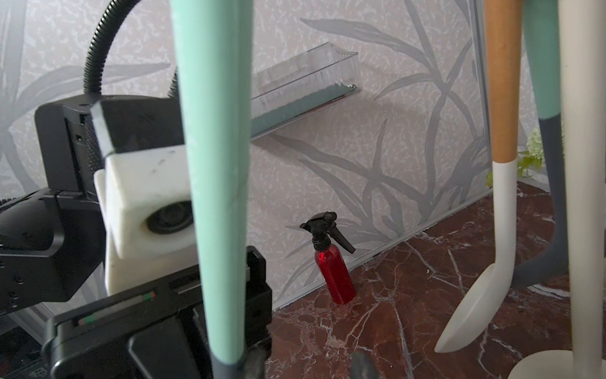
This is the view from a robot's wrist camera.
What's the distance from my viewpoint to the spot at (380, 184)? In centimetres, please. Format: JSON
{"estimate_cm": 65.8}
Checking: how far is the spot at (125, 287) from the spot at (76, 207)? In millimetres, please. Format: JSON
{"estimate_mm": 82}
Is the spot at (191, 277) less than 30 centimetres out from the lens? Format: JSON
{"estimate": true}
